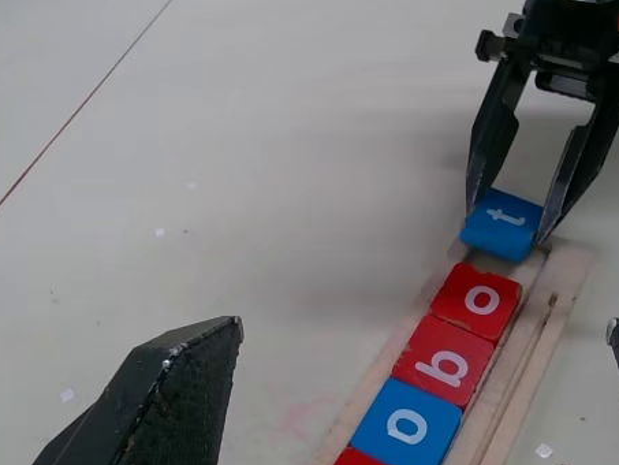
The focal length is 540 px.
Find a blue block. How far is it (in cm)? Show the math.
Pixel: (409, 427)
Endpoints: (371, 407), (447, 450)
Size in pixels = sqrt((447 - 371)^2 + (450 - 407)^2) = 87 px
Real size: about 3.0 cm
Distance from the camera = focal length * real size / size in pixels = 540 * 3.0 / 87 = 18.6 cm
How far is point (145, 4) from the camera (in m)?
0.392
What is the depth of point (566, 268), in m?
0.231
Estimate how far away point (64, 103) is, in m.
0.318
